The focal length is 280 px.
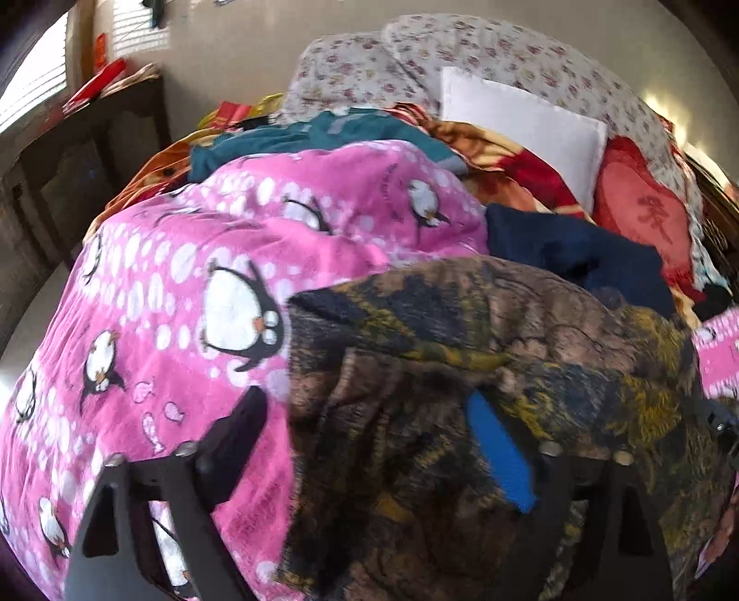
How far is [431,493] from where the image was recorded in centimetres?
9.2

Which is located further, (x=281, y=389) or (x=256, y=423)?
(x=281, y=389)

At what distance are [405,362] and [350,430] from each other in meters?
0.032

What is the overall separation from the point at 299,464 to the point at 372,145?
0.853 ft

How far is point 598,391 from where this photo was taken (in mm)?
93

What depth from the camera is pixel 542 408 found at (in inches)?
3.75

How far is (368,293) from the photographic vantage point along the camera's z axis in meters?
0.112

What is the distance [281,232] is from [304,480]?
12.9 centimetres

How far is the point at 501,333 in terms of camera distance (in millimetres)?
105

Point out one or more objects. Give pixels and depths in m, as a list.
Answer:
- pink penguin-print fleece blanket [153, 296]: 0.134 m

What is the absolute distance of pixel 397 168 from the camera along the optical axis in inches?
8.93

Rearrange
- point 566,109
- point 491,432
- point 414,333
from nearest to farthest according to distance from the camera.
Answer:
point 491,432
point 414,333
point 566,109

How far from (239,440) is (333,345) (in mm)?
49

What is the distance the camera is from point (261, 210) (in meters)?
0.210

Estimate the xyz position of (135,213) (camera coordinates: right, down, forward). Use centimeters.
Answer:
(-19.2, -8.0, 16.6)

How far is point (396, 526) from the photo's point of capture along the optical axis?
0.086 metres

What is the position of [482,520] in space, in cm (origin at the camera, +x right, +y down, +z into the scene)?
(4.6, 8.3, 8.4)
